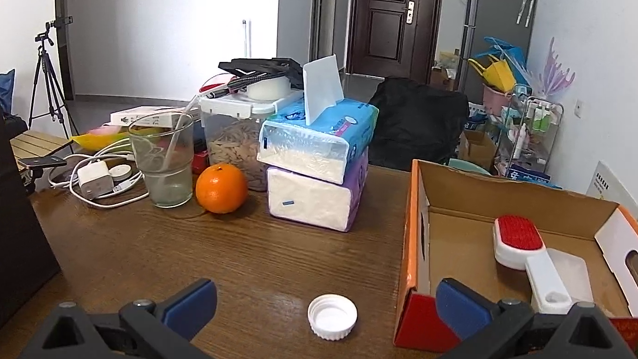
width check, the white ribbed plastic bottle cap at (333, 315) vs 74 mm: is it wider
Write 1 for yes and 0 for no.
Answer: 0
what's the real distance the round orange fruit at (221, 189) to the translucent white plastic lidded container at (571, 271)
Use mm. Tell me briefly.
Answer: I'd say 403 mm.
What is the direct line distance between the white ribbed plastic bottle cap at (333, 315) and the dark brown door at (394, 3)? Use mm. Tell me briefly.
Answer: Around 4555 mm.
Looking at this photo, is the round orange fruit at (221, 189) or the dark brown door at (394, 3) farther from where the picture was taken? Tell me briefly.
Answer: The dark brown door is further away.
